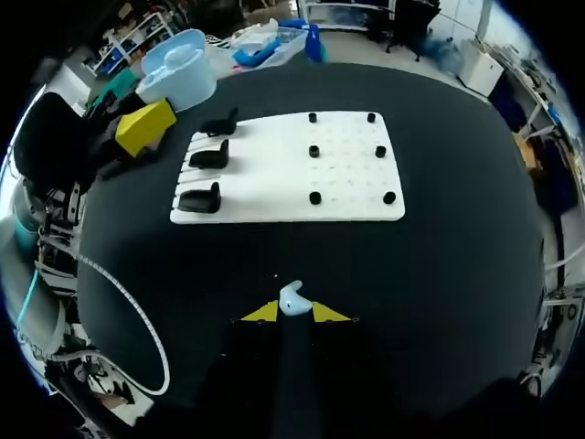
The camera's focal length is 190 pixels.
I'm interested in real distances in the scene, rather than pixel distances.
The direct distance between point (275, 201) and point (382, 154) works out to 13.7 cm.
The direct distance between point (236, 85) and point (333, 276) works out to 39.6 cm.
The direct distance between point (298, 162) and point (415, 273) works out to 18.4 cm.
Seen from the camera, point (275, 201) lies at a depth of 21.1 cm.
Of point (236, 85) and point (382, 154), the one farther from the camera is point (236, 85).
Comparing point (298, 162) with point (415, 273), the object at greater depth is point (298, 162).
